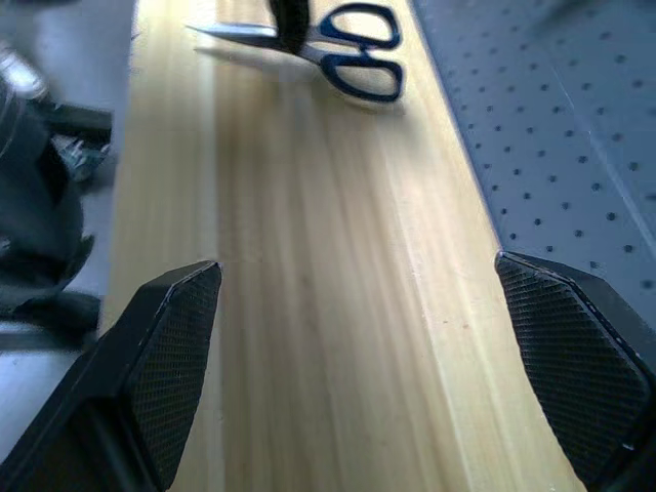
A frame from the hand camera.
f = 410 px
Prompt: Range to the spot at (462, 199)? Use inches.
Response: 13.7 inches

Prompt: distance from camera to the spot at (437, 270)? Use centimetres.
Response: 29.4 centimetres

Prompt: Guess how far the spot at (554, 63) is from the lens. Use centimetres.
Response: 31.3 centimetres

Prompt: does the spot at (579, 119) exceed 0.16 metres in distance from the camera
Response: yes

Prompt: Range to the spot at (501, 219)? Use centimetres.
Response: 34.5 centimetres

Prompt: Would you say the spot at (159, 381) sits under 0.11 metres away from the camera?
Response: yes

